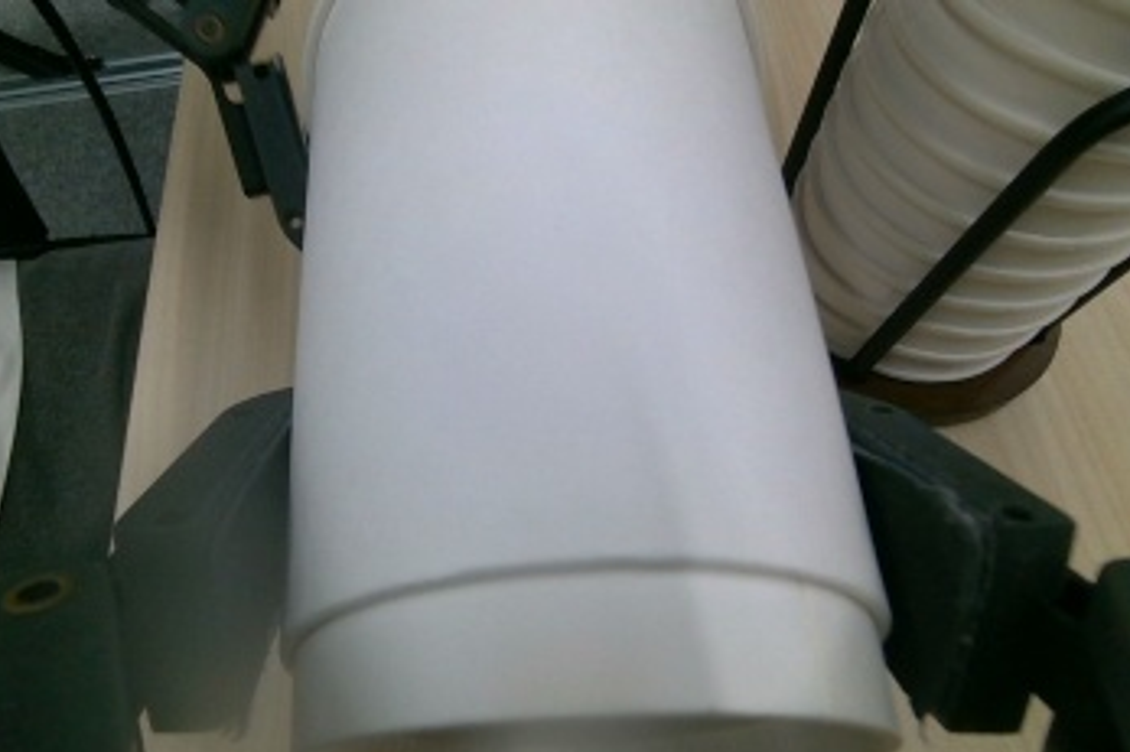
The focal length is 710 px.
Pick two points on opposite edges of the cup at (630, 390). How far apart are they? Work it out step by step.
Real span ≈ 6.0 cm
Edge pixels: (294, 390), (835, 390)
Span in pixels = 835 − 294 = 541 px
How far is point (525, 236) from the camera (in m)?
0.070
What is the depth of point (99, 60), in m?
1.284
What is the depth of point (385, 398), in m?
0.069
